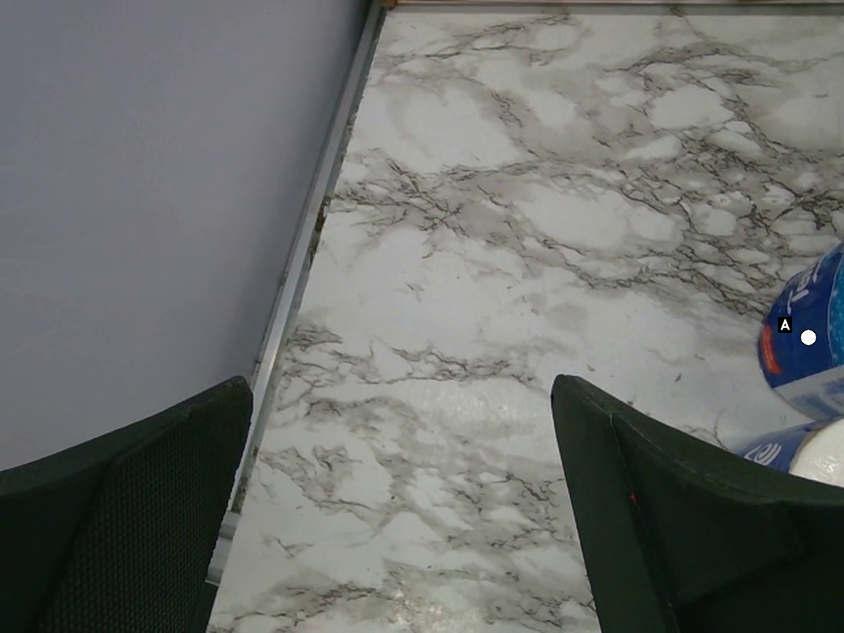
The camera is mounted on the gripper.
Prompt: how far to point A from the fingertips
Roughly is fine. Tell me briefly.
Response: Distance from the fingertips to point A: 25 centimeters.

